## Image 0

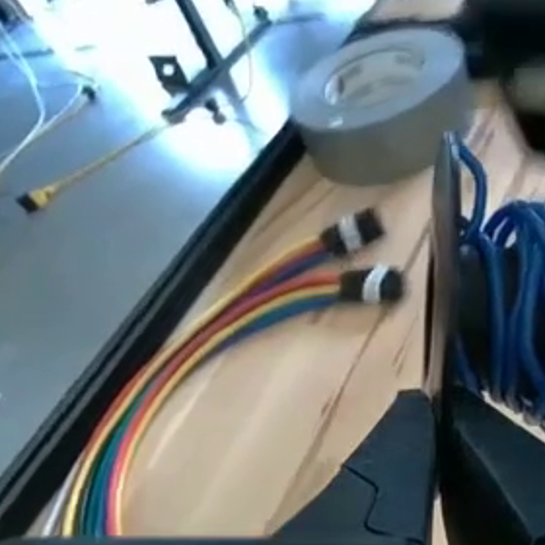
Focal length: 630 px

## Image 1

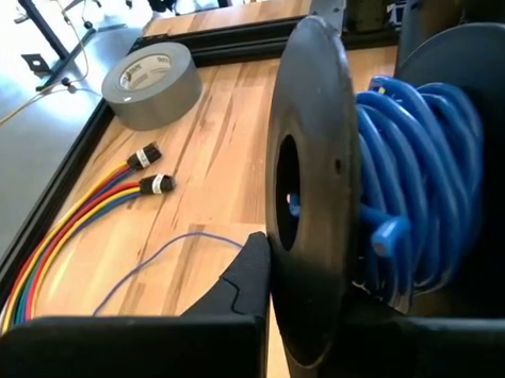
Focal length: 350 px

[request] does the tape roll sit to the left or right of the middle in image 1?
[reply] left
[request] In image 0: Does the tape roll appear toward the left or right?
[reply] right
